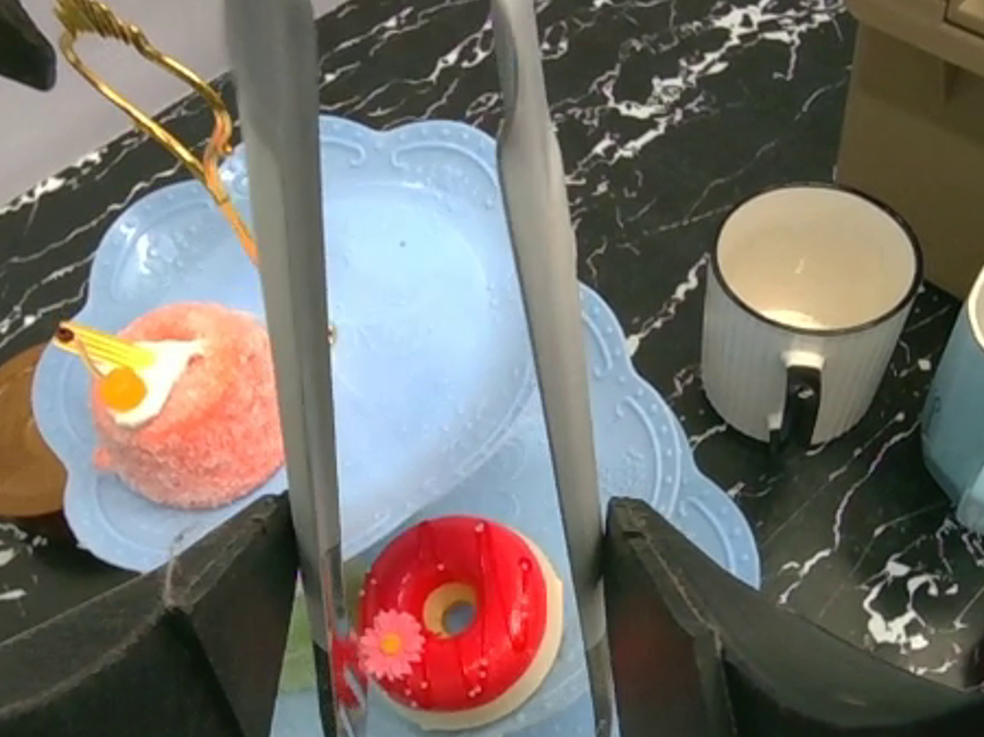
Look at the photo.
A hand sweeping in sideways from the right side of the frame would come level with which one first, the pink cake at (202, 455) or the red donut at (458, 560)?
Answer:
the red donut
A gripper sweeps horizontally across the image from the right edge to the left edge. Which does it pass first, the pink cake or the red donut?
Answer:
the red donut
